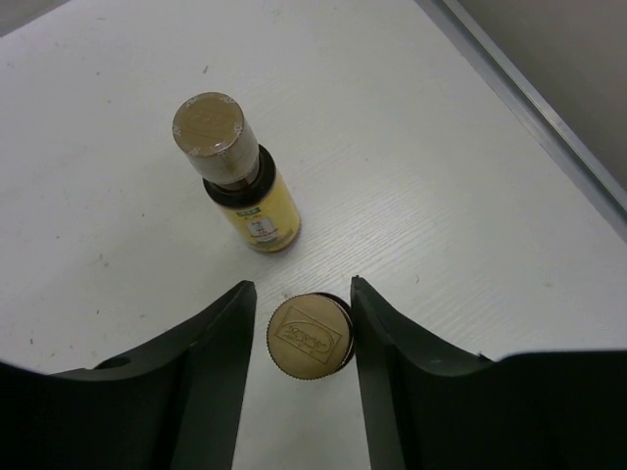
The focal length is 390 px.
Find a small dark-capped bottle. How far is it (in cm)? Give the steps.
Pixel: (242, 180)
Edge pixels: (208, 192), (269, 153)
Size in the image = sqrt((269 - 208)^2 + (192 - 153)^2) = 72 px
Actual size ≈ 3.5 cm
Depth = focal length * actual size / size in the image = 390 * 3.5 / 72 = 19.0 cm
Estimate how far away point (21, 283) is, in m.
0.293
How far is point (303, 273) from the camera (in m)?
0.283
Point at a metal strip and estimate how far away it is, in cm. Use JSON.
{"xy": [491, 63], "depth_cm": 32.0}
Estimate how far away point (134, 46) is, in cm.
33.9
